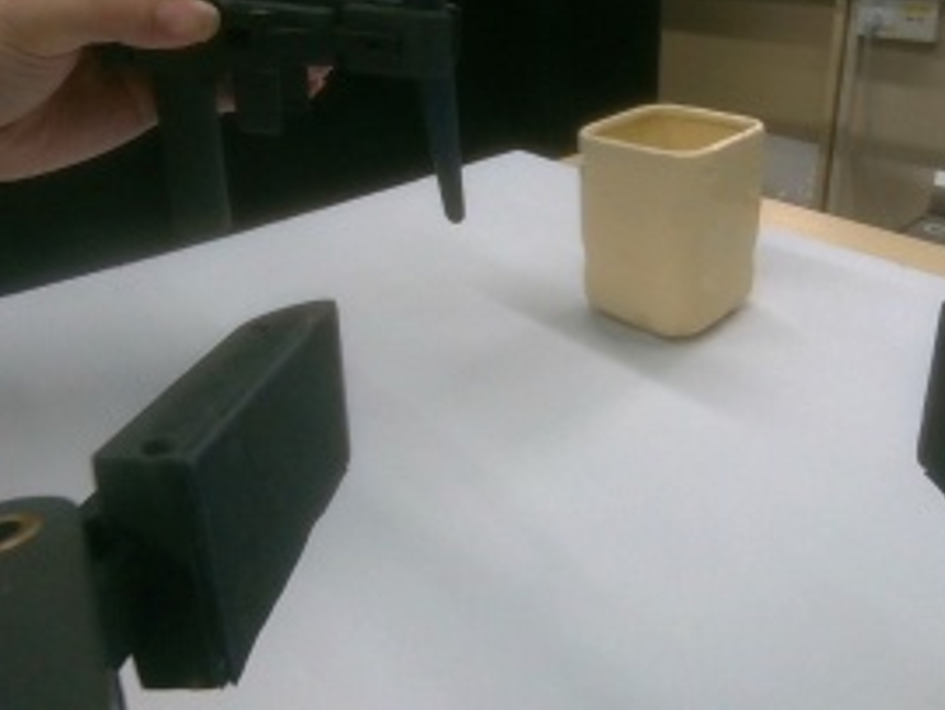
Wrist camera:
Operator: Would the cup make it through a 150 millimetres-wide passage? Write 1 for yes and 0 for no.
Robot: 1
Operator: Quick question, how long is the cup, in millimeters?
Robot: 139 millimetres.
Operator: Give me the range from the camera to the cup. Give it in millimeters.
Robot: 385 millimetres.
